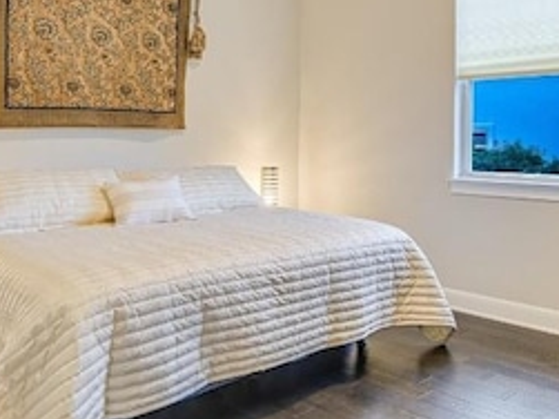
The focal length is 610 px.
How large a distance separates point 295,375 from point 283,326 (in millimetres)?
502

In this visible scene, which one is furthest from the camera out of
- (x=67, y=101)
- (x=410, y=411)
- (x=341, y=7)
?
(x=341, y=7)

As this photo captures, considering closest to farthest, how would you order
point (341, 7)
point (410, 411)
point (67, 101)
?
point (410, 411) < point (67, 101) < point (341, 7)

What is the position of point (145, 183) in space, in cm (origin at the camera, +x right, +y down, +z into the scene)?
(-74, -17, 366)

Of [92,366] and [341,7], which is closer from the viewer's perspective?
[92,366]

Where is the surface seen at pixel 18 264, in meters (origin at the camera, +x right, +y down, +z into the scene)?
(-0.99, 0.19, 2.60)

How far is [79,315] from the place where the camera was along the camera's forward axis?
215cm

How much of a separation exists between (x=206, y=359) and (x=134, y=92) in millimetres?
2201

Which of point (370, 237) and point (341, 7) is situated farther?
point (341, 7)

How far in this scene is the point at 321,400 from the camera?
2817 mm

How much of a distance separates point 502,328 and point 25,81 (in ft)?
10.4

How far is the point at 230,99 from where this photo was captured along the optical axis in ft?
15.3

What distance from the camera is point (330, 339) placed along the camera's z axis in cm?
291

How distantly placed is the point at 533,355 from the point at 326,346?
1176 mm

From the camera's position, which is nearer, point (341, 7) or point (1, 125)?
point (1, 125)

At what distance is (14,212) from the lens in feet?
10.7

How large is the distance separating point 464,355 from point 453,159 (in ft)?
4.36

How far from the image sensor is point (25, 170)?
365cm

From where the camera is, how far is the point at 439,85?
397 cm

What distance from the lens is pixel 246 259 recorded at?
2.66 metres

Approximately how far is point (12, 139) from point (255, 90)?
5.83 feet

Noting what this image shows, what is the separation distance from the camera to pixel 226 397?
2.91 meters

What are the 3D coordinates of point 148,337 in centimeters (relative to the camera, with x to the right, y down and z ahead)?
(-44, 44, 232)
